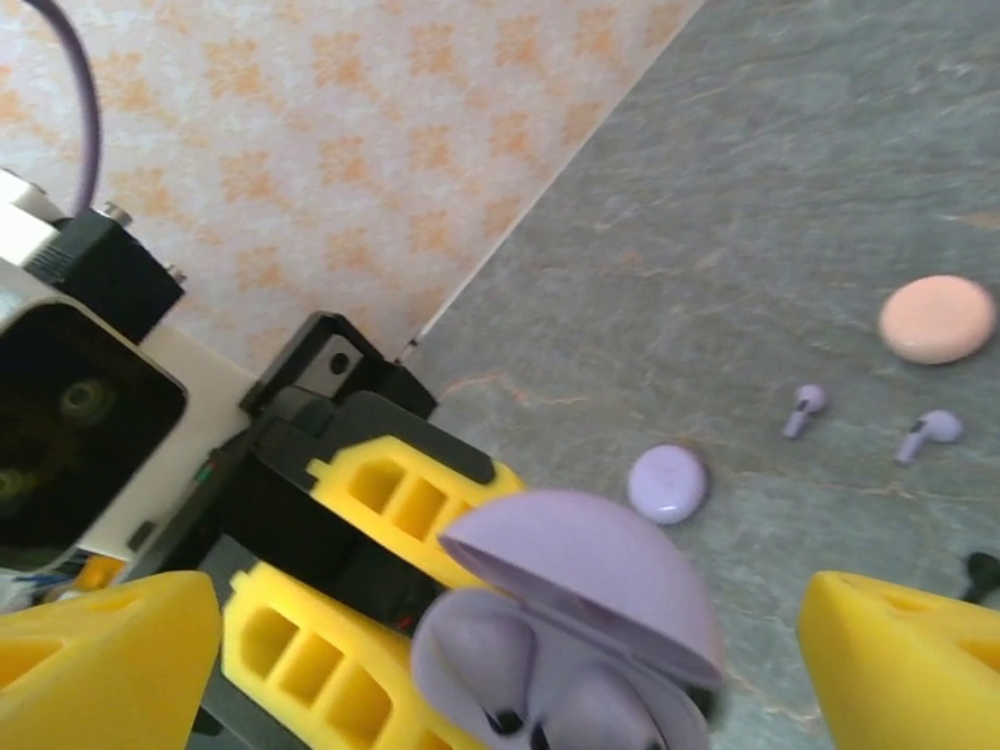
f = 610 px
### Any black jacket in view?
Nope.

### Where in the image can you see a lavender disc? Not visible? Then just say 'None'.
669,482

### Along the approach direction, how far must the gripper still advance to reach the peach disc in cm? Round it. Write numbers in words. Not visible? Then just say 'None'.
Twenty-two centimetres.

